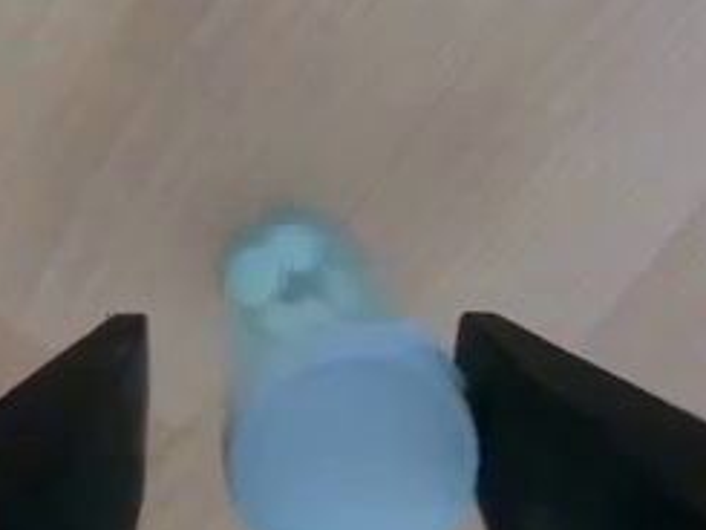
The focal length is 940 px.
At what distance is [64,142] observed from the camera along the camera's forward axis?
0.143 metres

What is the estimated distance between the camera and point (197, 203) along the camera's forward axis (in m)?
0.150

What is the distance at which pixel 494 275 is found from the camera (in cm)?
16.4

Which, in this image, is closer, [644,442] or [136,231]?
[644,442]

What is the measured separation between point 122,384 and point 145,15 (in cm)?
7.4

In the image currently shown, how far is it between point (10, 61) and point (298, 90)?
0.045 m

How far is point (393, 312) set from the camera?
0.162 metres

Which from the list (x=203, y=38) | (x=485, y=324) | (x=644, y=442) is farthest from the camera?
(x=203, y=38)

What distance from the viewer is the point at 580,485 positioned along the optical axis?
0.079 metres

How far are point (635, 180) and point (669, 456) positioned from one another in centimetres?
9.6

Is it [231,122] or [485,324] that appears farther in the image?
[231,122]

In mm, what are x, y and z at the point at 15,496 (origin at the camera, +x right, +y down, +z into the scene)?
(-23, 16, 62)

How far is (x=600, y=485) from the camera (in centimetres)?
7.6

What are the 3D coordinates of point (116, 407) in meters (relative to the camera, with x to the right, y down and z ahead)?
(-0.022, 0.013, 0.085)

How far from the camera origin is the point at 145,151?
14.5 centimetres

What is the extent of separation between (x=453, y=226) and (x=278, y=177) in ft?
0.101

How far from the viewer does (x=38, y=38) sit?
13.7cm
